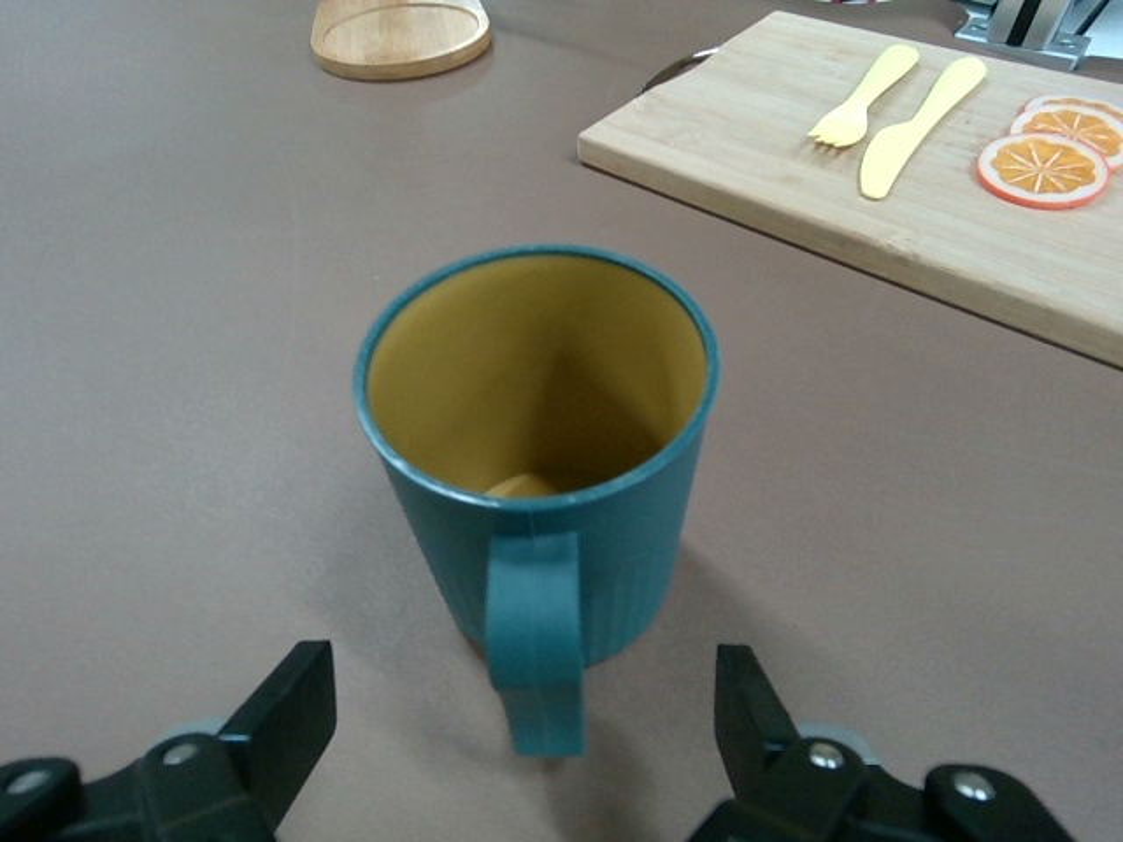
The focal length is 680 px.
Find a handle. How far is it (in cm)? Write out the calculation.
Pixel: (536, 639)
Endpoints: (484, 648), (581, 643)
Size in the image = √((581 − 484)² + (648 − 643)²) = 97 px
Actual size ≈ 1.8 cm
Distance from the camera = focal length × actual size ÷ size in the image = 680 × 1.8 ÷ 97 = 12.6 cm
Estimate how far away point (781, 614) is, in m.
0.21
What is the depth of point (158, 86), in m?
0.50
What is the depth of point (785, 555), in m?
0.23
